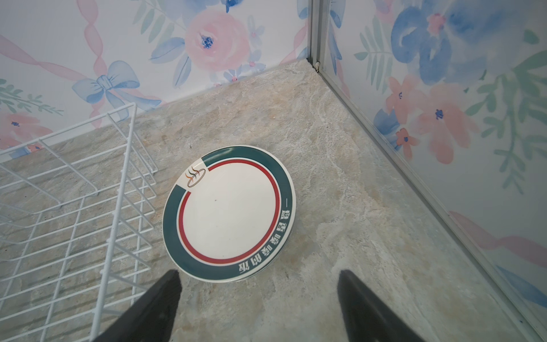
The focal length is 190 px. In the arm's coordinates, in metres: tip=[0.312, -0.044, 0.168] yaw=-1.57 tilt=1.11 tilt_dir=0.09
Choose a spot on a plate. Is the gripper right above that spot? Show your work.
Plate: pixel (230, 205)
Where the gripper would land: (281, 303)
Offset right in the picture ~ -0.060 m
Offset up in the picture ~ 0.107 m
Picture right, in the arm's axes = (cos(yaw), sin(yaw)) = (cos(-1.57), sin(-1.57)) = (0.001, -1.000)
Picture up, in the arm's axes = (-sin(yaw), cos(yaw)) = (1.000, 0.001)
Move = offset right * picture right + offset up * picture up = -0.060 * (0.001, -1.000) + 0.107 * (1.000, 0.001) = (0.107, 0.060) m
Goal = tip + move = (0.312, -0.044) + (0.107, 0.060) = (0.419, 0.016) m
Length of the move = sqrt(0.107**2 + 0.060**2) = 0.123 m
Lined up (within 0.02 m)? 0.123 >= 0.02, so no
